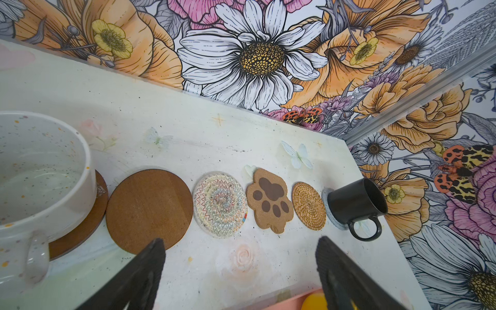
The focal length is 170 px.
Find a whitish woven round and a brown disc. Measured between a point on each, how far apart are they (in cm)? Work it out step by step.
Whitish woven round: pixel (220, 206), depth ≈ 29.9 cm
Brown disc: pixel (149, 209), depth ≈ 23.9 cm
Difference in the image plane ≈ 9.1 cm
Depth difference = 29.9 − 23.9 = 6.0 cm
Total distance = √(difference in the image plane² + depth difference²) = √(9.1² + 6.0²) = 10.9 cm
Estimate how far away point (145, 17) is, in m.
0.295
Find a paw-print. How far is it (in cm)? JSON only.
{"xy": [269, 199], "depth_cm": 36.1}
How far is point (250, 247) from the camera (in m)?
0.296
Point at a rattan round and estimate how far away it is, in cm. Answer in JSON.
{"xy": [309, 206], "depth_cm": 41.8}
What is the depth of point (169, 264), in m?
0.230
